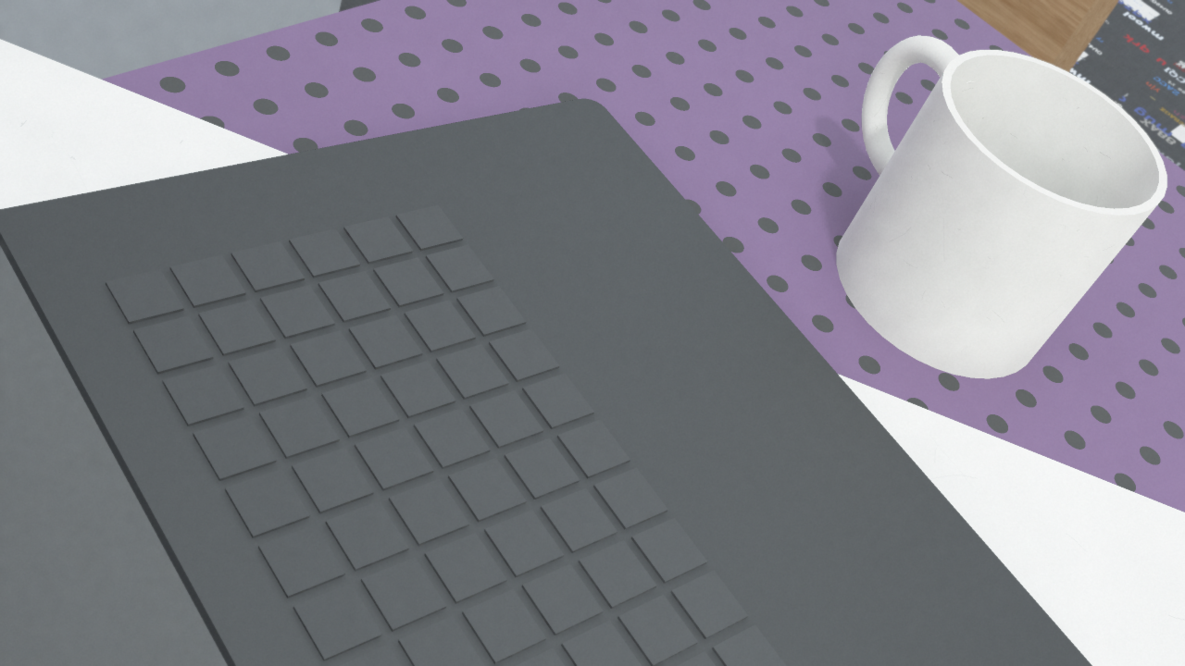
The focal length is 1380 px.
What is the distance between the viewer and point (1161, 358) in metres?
0.544

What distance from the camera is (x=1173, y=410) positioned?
1.719ft

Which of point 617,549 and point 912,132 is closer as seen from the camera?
point 617,549

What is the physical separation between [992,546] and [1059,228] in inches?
4.13

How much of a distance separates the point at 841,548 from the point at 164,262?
21.5cm

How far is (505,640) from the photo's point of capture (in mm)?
349

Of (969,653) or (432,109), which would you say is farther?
(432,109)

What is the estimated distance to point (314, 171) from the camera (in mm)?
444

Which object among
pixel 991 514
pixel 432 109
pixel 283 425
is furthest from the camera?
pixel 432 109

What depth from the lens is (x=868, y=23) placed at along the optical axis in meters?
0.652

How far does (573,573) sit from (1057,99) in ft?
0.876

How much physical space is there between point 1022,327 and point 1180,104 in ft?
7.341

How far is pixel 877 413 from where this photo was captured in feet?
1.541

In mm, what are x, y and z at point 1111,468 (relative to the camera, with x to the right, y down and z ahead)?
(184, 48, 489)

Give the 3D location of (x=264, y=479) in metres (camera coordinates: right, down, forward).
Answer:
(-0.085, 0.038, 0.358)

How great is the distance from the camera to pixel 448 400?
396 mm

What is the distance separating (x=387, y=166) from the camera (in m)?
0.457

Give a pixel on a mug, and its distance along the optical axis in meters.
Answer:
(980, 226), 0.455 meters
